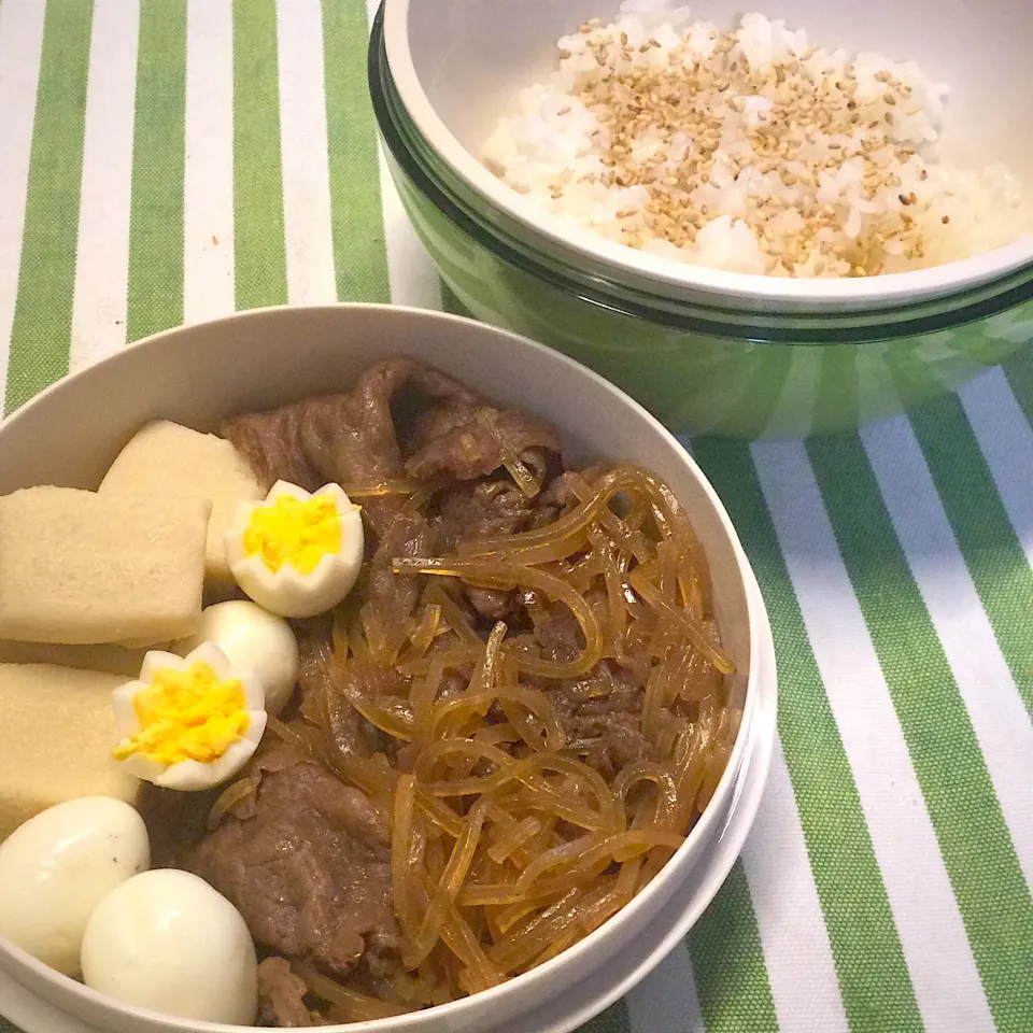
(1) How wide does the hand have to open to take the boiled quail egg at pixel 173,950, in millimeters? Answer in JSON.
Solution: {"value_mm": 25}
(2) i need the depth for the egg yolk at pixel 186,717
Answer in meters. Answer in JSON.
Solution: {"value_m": 0.224}
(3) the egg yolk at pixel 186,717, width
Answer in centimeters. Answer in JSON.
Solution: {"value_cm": 1.5}
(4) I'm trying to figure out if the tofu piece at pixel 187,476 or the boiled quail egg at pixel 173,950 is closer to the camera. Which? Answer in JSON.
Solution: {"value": "boiled quail egg"}
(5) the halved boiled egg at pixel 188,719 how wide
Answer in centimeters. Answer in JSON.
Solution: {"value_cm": 2.4}
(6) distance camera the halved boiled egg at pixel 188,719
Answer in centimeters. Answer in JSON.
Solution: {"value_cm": 22.4}
